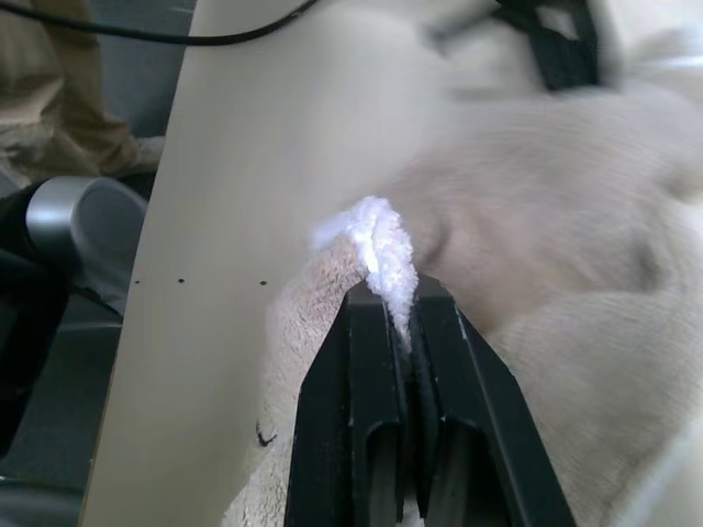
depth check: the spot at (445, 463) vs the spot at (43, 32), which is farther That's the spot at (43, 32).
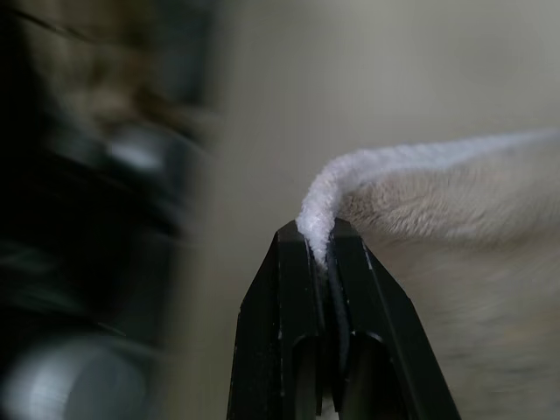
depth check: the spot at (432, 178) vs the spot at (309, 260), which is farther That's the spot at (432, 178).
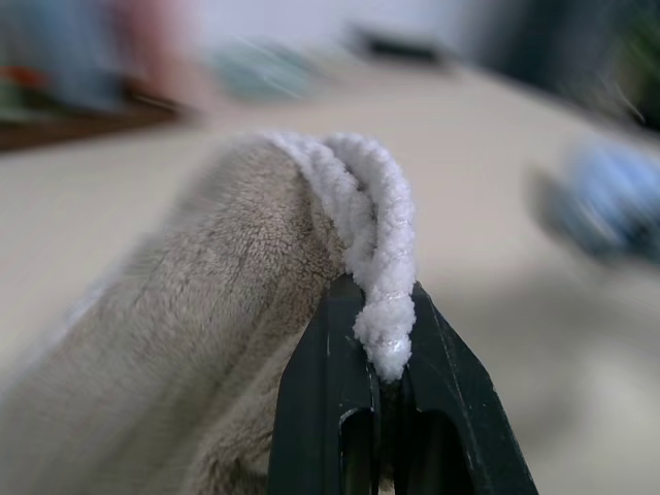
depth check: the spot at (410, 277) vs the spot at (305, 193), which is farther That's the spot at (305, 193).
